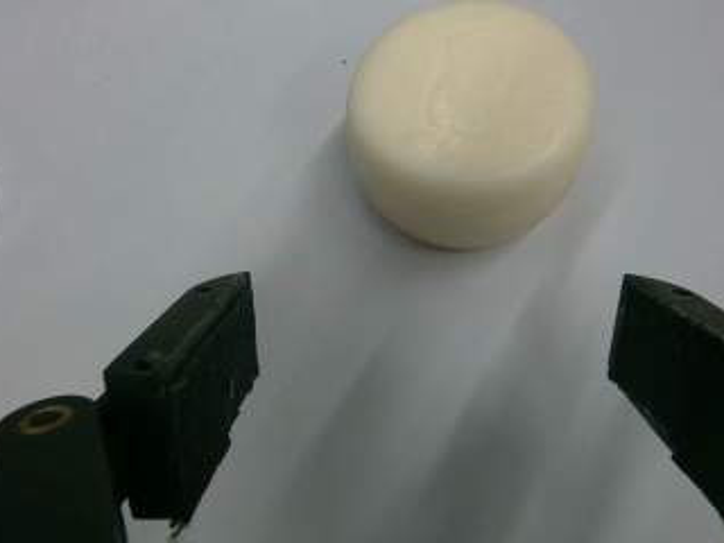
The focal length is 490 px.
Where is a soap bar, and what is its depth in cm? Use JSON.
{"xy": [469, 121], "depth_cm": 12.0}
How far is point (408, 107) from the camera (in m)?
0.123
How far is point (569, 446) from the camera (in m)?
0.128
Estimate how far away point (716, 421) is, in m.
0.071
